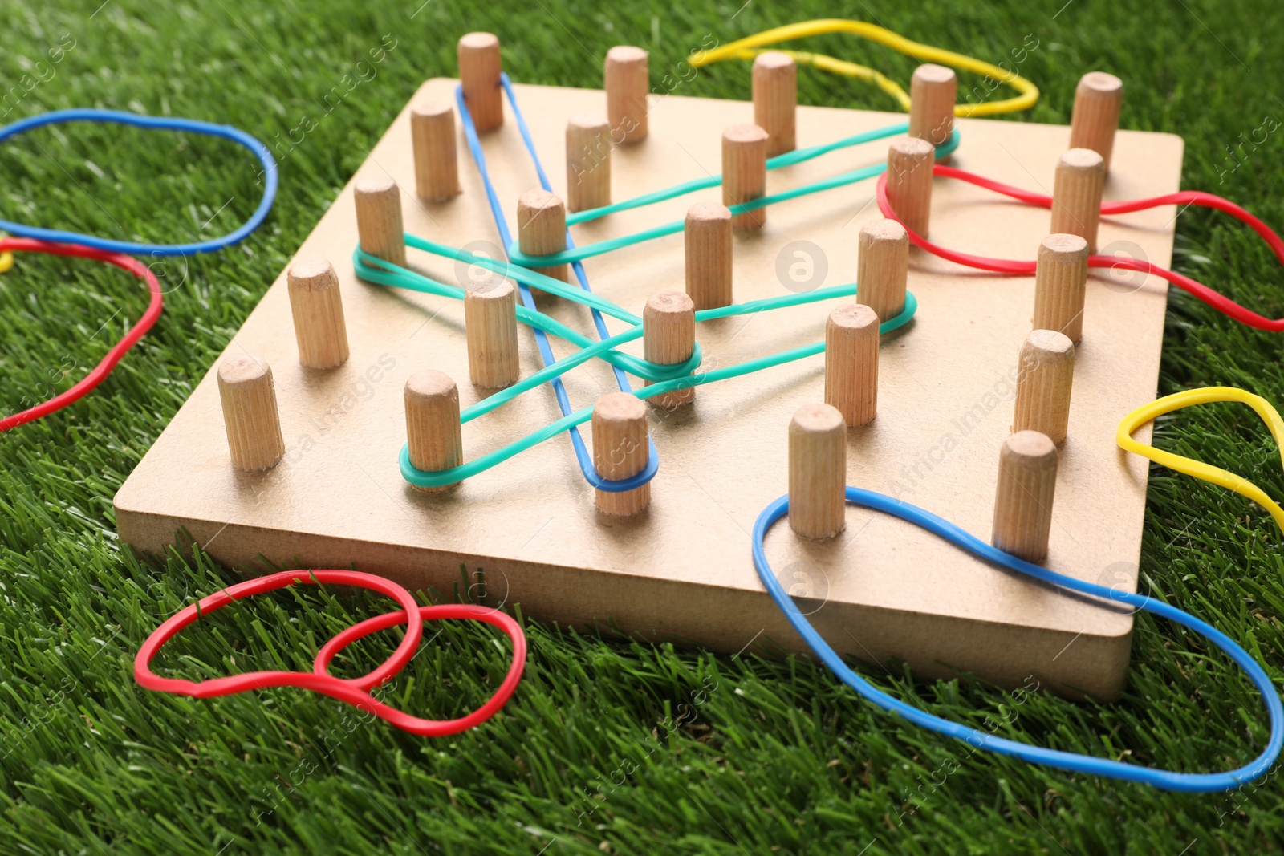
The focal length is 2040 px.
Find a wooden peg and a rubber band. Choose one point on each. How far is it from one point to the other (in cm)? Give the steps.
Wooden peg: pixel (1025, 496), depth: about 34.0 cm
Rubber band: pixel (735, 208), depth: about 43.4 cm
Difference across the image: about 7.3 cm
Depth difference = 43.4 - 34.0 = 9.4 cm
Straight-line distance = sqrt(difference across the image^2 + depth difference^2) = sqrt(7.3^2 + 9.4^2) = 11.9 cm
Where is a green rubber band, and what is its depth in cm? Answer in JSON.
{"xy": [646, 391], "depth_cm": 37.7}
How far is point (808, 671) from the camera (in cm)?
34.8
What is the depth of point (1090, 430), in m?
0.376
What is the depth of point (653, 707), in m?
0.346
